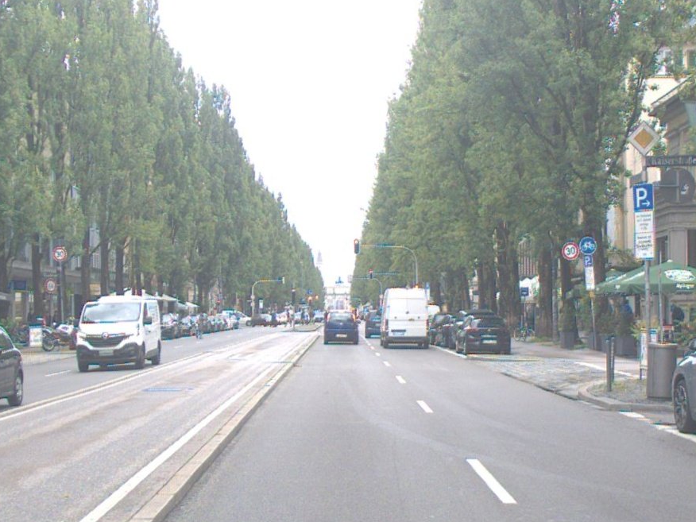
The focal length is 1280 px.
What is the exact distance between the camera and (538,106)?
49.6 m

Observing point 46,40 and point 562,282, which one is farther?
point 46,40

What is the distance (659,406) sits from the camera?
794 inches

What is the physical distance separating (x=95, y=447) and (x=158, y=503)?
4.10m

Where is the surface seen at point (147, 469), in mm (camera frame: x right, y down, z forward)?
(-1821, 1800, 11557)

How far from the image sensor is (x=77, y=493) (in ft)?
33.4

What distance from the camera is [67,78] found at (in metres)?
76.2

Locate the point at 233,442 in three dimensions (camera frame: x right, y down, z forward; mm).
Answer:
(-1341, 2031, 15032)

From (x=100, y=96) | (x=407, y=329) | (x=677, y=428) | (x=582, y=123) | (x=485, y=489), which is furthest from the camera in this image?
(x=100, y=96)

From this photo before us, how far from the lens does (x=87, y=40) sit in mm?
77845

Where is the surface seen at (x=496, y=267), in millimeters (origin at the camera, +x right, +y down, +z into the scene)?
(8545, 334, 73967)

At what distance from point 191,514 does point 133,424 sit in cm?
667

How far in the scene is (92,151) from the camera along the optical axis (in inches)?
2970

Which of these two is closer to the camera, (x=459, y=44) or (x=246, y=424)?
(x=246, y=424)

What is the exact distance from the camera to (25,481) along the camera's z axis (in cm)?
1080

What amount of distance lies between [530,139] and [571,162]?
7.65 metres

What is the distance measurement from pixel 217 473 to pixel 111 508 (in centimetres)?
292

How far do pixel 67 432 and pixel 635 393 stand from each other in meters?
10.9

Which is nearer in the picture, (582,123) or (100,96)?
(582,123)

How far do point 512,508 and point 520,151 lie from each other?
153 ft

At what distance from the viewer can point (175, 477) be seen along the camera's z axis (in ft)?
36.4

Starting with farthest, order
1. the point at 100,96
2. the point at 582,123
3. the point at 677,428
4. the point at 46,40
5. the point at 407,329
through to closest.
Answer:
the point at 100,96 > the point at 46,40 > the point at 407,329 > the point at 582,123 > the point at 677,428

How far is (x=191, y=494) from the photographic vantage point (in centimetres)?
1069
